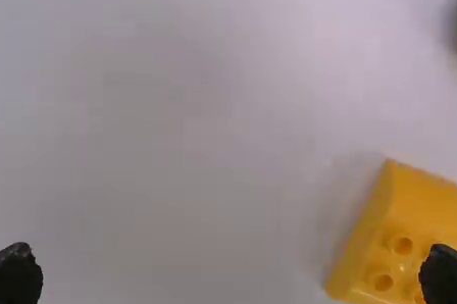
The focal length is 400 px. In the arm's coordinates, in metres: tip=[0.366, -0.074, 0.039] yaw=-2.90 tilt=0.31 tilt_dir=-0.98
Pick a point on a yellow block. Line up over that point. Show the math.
Yellow block: at (400, 241)
Going straight down, the gripper lands at: (246, 178)
Offset right in the picture ≈ 0.057 m
Offset up in the picture ≈ -0.016 m
Picture right, in the arm's axes = (cos(yaw), sin(yaw)) = (cos(-2.90), sin(-2.90)) = (-0.971, -0.239)
Picture up, in the arm's axes = (-sin(yaw), cos(yaw)) = (0.239, -0.971)
Move = offset right · picture right + offset up · picture up = 0.057 · (-0.971, -0.239) + (-0.016) · (0.239, -0.971) = (-0.059, 0.002) m
Target = tip + move = (0.366, -0.074) + (-0.059, 0.002) = (0.307, -0.072) m
Distance to move = √((-0.059)² + 0.002²) = 0.059 m
Lined up before moving (within 0.02 m)? 0.059 ≥ 0.02, so no
